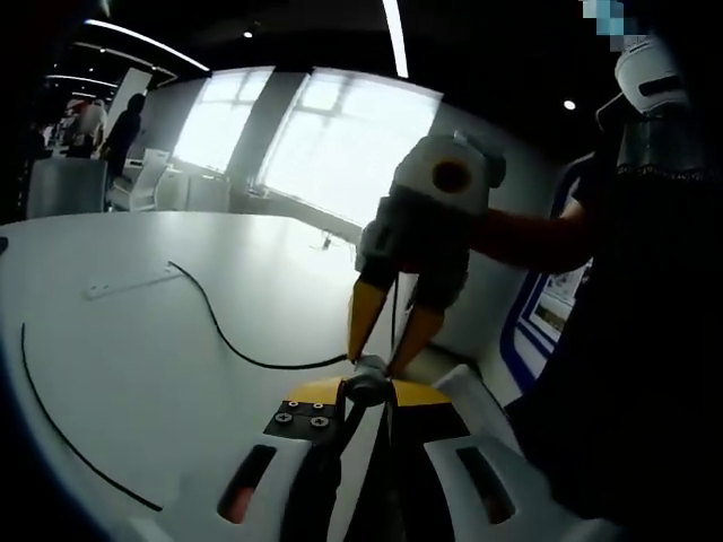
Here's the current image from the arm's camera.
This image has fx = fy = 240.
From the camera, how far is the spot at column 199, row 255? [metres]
0.63 m
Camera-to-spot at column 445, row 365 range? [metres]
2.31 m
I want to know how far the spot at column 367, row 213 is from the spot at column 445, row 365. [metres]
1.82 m
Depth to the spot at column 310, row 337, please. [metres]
0.53 m
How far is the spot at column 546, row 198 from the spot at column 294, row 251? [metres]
2.42 m
